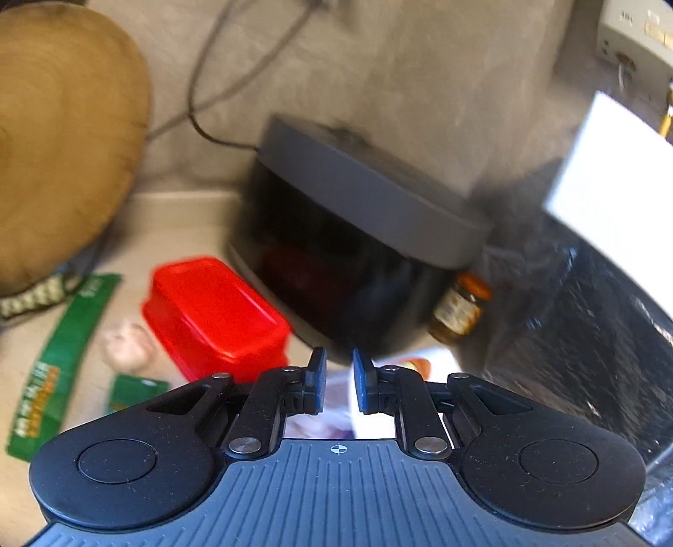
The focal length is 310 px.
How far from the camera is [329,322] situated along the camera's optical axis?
1.070 ft

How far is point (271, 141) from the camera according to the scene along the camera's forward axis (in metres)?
0.327

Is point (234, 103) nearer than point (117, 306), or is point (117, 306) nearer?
point (117, 306)

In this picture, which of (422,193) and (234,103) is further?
(234,103)

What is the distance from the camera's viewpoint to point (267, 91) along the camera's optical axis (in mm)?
445

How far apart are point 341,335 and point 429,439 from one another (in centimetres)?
26.9

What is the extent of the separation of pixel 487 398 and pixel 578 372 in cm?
35.5

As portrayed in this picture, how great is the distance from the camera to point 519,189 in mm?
624

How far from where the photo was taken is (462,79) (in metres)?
0.454

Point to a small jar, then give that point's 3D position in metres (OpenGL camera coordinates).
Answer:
(458, 307), at (0.188, -0.043, -0.459)

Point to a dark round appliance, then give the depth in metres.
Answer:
[357, 235], 0.282 metres

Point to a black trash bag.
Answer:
(589,336)

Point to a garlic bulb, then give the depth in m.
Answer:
(126, 343), 0.223 m

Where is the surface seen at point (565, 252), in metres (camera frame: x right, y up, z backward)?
(0.283, 0.033, -0.310)

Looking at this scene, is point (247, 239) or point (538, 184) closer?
point (247, 239)

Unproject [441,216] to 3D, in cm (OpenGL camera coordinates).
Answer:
(9.5, 5.7, -27.0)

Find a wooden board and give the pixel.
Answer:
(58, 142)

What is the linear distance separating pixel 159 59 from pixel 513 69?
0.565 m

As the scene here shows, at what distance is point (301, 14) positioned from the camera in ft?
1.228

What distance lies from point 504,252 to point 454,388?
525 mm

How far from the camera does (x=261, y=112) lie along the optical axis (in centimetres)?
46.6

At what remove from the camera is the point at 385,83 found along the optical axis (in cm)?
54.9

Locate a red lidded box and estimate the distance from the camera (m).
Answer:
(210, 319), 0.260 m
